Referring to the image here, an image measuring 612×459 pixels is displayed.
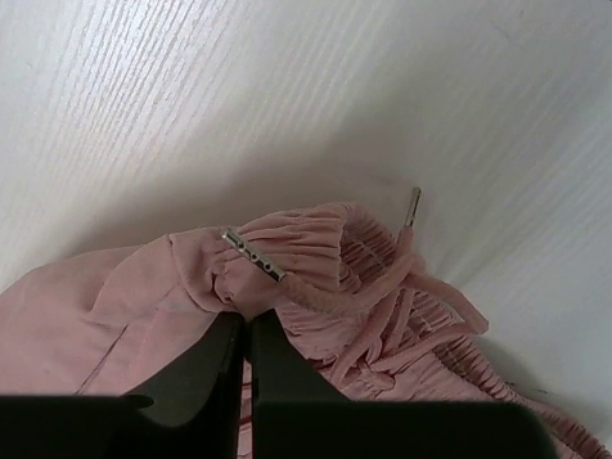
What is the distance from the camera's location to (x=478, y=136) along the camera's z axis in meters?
0.181

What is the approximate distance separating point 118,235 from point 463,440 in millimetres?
191

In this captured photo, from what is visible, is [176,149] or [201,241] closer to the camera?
[201,241]

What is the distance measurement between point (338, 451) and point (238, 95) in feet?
0.523

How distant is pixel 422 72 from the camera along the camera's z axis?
17.2 centimetres

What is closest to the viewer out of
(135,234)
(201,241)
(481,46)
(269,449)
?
(269,449)

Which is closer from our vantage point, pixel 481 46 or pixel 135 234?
pixel 481 46

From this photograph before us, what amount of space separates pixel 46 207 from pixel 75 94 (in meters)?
0.050

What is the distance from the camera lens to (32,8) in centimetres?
16.5

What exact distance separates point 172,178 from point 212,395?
0.413 feet

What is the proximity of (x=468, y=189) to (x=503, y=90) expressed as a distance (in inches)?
1.41

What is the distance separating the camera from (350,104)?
0.581ft

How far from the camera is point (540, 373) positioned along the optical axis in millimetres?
228

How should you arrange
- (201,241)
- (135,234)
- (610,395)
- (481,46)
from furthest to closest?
(610,395), (135,234), (481,46), (201,241)

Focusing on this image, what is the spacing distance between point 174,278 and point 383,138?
0.088m

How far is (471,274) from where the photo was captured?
206 millimetres

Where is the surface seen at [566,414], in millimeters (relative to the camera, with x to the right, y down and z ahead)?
(120, 86, 235)

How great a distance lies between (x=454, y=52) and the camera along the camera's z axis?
16.9cm

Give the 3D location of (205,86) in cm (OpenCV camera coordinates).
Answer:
(-3.5, -5.0, 17.5)

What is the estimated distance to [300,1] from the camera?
0.163 metres

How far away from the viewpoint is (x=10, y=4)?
164 millimetres

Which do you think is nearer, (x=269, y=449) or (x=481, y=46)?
(x=269, y=449)

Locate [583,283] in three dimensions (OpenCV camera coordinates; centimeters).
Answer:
(11.0, 2.2, 20.7)
